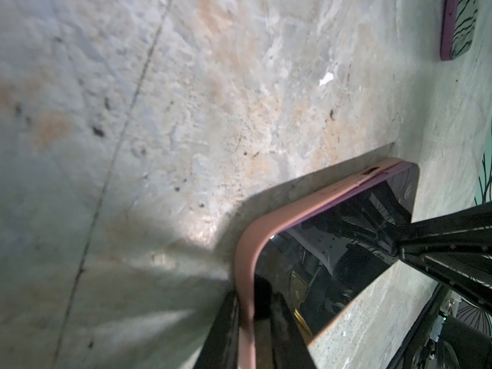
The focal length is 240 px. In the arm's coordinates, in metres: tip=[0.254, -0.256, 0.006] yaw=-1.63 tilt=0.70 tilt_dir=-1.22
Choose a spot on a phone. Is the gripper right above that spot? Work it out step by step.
Phone: at (314, 246)
Spot straight below the gripper: (249, 306)
Offset right in the picture: about 0.030 m
Offset up in the picture: about 0.017 m
Picture right, in the arm's axes = (cos(yaw), sin(yaw)) = (cos(-1.63), sin(-1.63)) = (-0.059, -0.998)
Picture up, in the arm's axes = (-sin(yaw), cos(yaw)) = (0.998, -0.059)
Move = offset right * picture right + offset up * picture up = 0.030 * (-0.059, -0.998) + 0.017 * (0.998, -0.059) = (0.015, -0.031) m
New position = tip + move = (0.254, -0.256) + (0.015, -0.031) = (0.269, -0.287) m
Length of the move = sqrt(0.015^2 + (-0.031)^2) = 0.034 m
Lined up (within 0.02 m)? 0.034 >= 0.02, so no
